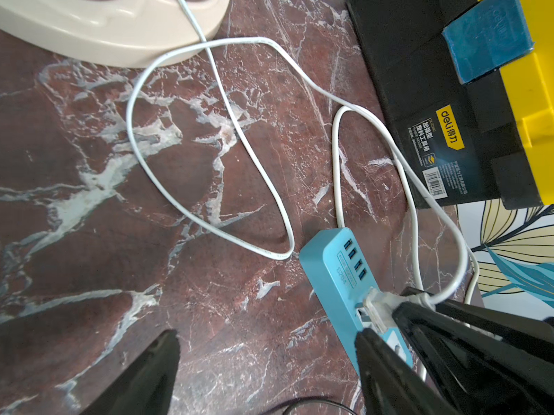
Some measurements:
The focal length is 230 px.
Which one's nearer, the spot at pixel (184, 311) or the spot at pixel (315, 84)?
the spot at pixel (184, 311)
How far is the spot at pixel (285, 26) from where the picture was taken?
26.9 centimetres
Is it the spot at pixel (293, 274) or the spot at pixel (340, 60) that's farther from the camera?
the spot at pixel (340, 60)
Depth reading at the spot at pixel (524, 31)?
23.3 centimetres
